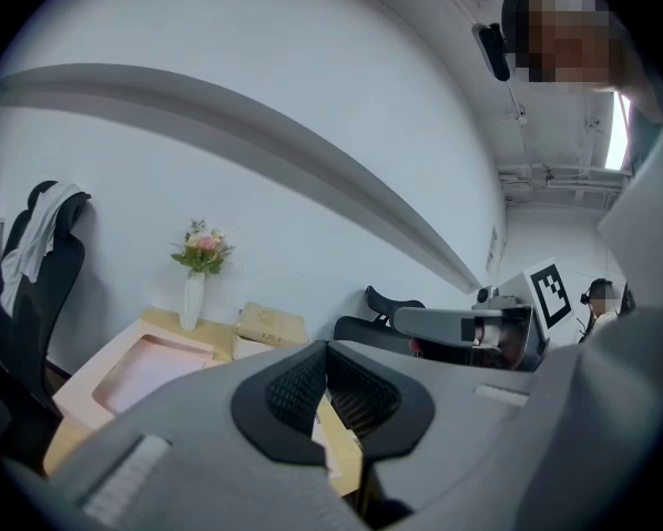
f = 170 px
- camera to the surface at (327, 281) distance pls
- 78.5cm
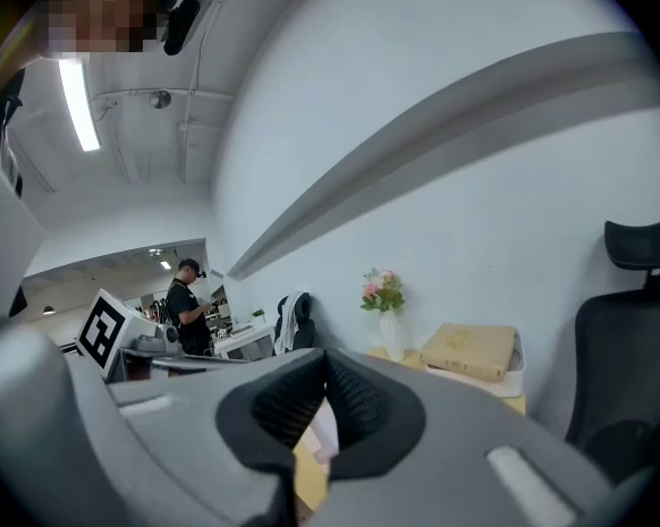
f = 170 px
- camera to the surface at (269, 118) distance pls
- 83.3cm
